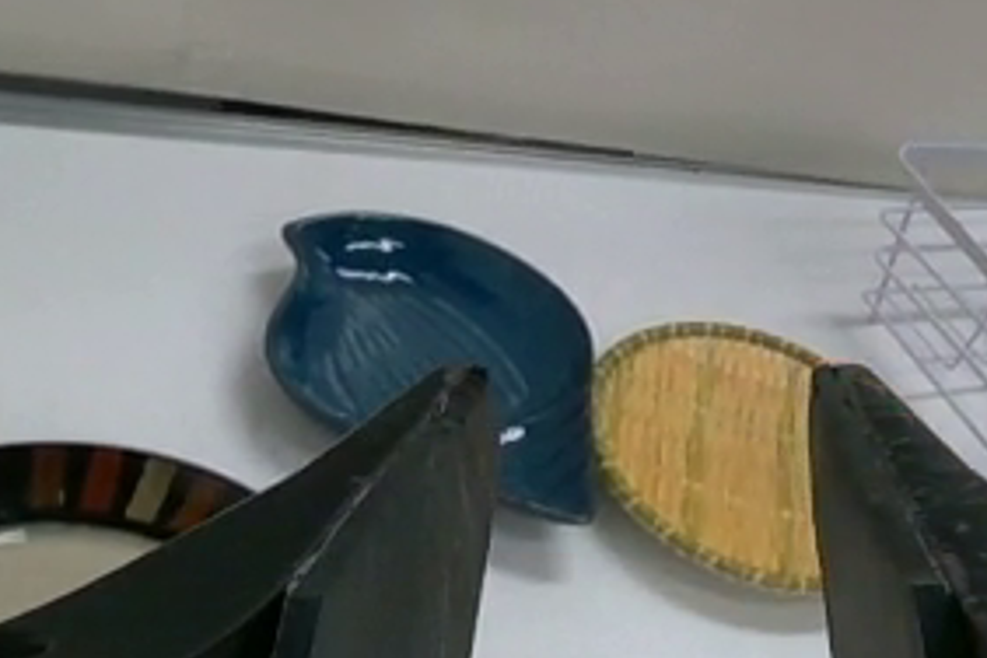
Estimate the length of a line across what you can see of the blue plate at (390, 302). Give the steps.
Real span ≈ 14.9 cm
Edge pixels: (295, 284), (587, 411)
Apparent span = √((587 − 295)² + (411 − 284)²) = 318 px
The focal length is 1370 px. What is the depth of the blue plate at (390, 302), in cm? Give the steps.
Depth = focal length × real span / apparent span = 1370 × 14.9 / 318 = 64.2 cm
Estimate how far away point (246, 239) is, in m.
0.70
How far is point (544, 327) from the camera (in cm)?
67.7
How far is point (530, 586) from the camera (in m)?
0.58
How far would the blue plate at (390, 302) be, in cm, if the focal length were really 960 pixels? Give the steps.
Depth = focal length × real span / apparent span = 960 × 14.9 / 318 = 45.0 cm
